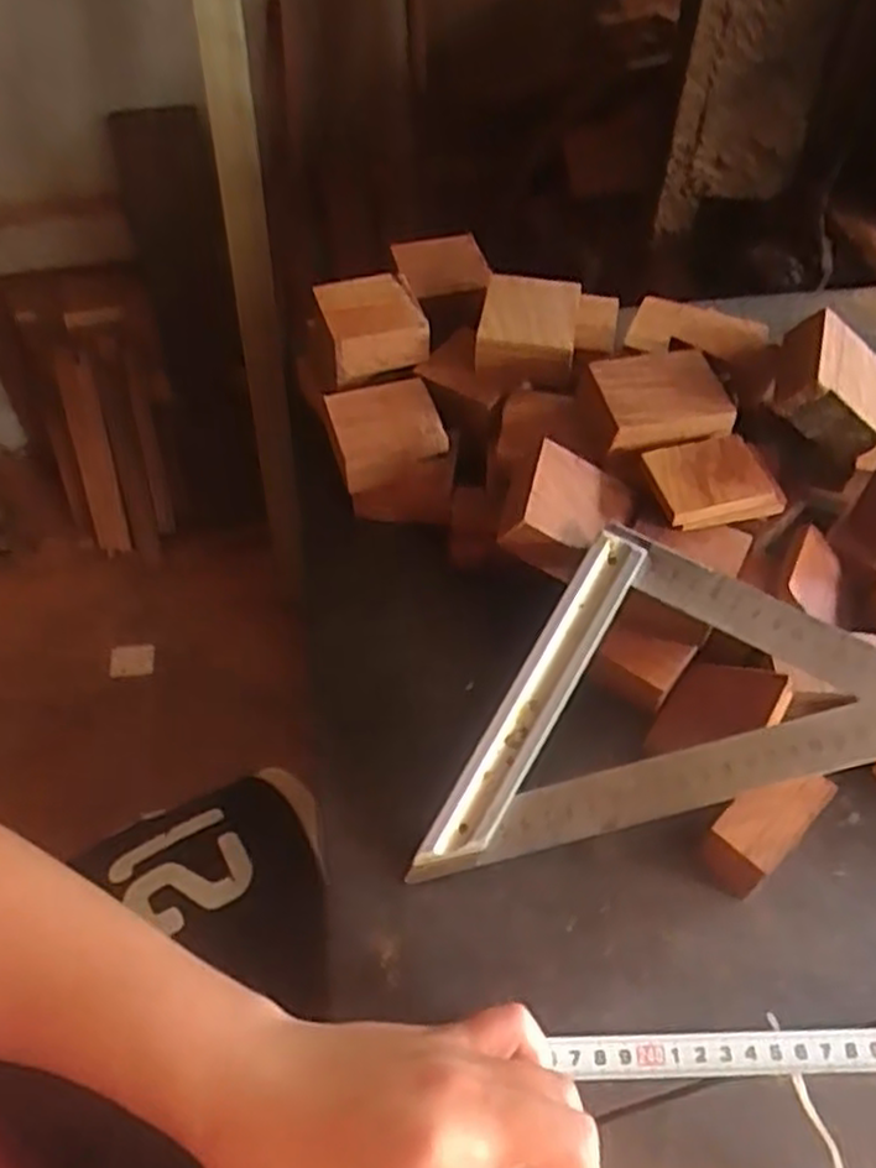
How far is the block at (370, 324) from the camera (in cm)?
51.5
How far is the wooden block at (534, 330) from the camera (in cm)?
50.3
